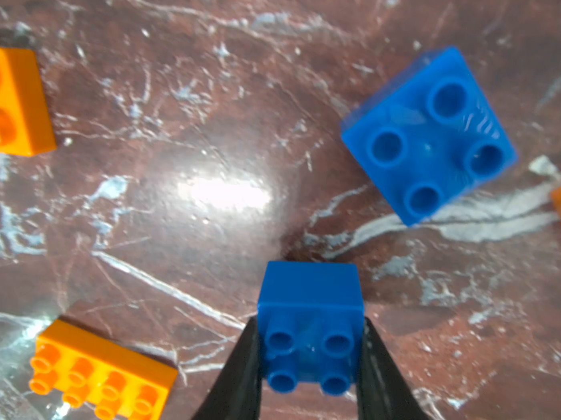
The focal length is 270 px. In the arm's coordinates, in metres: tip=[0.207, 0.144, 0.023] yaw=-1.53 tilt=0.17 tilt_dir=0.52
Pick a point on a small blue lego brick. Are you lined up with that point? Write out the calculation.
Small blue lego brick: pixel (309, 293)
Going straight down, the gripper lands at: (309, 329)
Gap right in the picture: about 0.000 m
Gap up in the picture: about 0.019 m
Picture right, in the arm's axes = (cos(yaw), sin(yaw)) = (cos(-1.53), sin(-1.53)) = (0.041, -0.999)
Picture up, in the arm's axes = (-sin(yaw), cos(yaw)) = (0.999, 0.041)
Move = gap right * picture right + gap up * picture up = 0.000 * (0.041, -0.999) + 0.019 * (0.999, 0.041) = (0.019, 0.001) m
Target = tip + move = (0.207, 0.144) + (0.019, 0.001) = (0.226, 0.145) m
Length of the move = sqrt(0.019^2 + 0.001^2) = 0.019 m
Lined up (within 0.02 m)? 0.019 < 0.02, so yes
